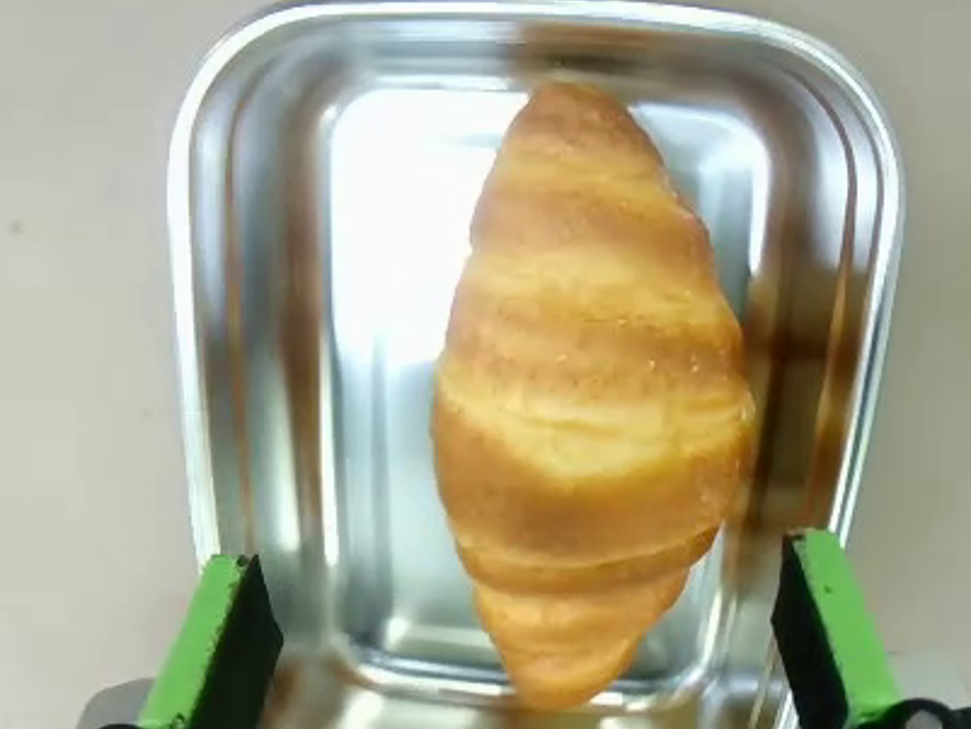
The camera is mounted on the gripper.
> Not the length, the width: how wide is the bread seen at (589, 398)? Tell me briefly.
My estimate is 5.9 centimeters.
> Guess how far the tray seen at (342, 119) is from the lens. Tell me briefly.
Estimated at 18.4 centimeters.
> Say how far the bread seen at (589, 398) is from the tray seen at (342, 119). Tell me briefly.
About 8.5 centimeters apart.
